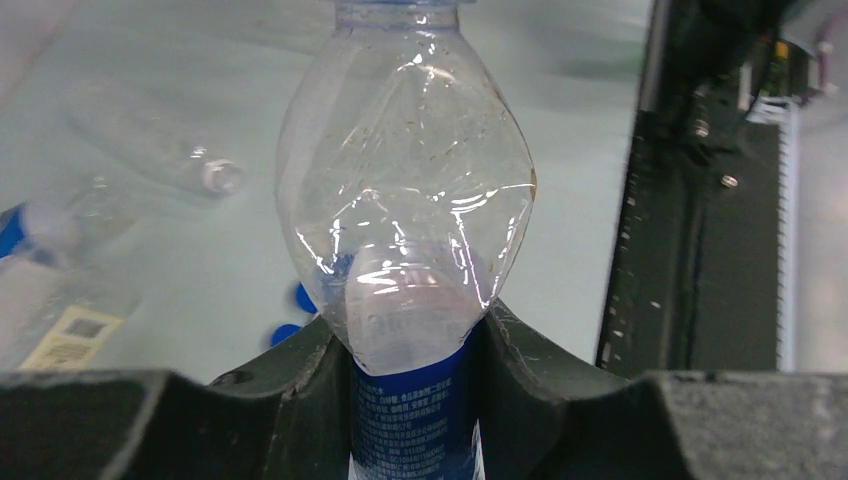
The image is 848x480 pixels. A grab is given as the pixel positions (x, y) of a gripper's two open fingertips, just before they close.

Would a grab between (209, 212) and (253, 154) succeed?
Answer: No

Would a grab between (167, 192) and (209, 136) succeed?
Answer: Yes

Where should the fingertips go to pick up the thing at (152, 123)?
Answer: [[152, 183], [195, 131]]

